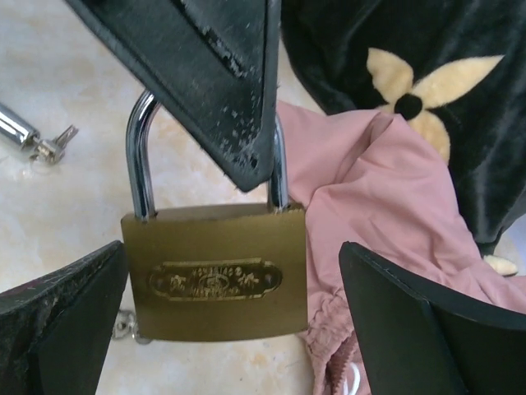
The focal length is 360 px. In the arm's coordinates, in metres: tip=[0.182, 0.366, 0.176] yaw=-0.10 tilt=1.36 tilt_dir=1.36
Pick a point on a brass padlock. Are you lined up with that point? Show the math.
Brass padlock: pixel (216, 281)
Going straight down, the gripper lands at: (236, 249)
Offset right in the image ≈ -0.013 m
Offset up in the image ≈ -0.017 m
Image right, in the arm's axes = (cos(yaw), sin(yaw)) = (cos(-0.10), sin(-0.10)) = (0.995, -0.100)
Image up, in the arm's axes = (-sin(yaw), cos(yaw)) = (0.100, 0.995)
Move = offset right * image right + offset up * image up = -0.013 * (0.995, -0.100) + (-0.017) * (0.100, 0.995) = (-0.015, -0.016) m
Goal = tip + move = (0.182, 0.366) + (-0.015, -0.016) = (0.167, 0.350) m
Length of the move = sqrt((-0.015)^2 + (-0.016)^2) = 0.022 m
Lined up (within 0.02 m)? 0.022 >= 0.02, so no
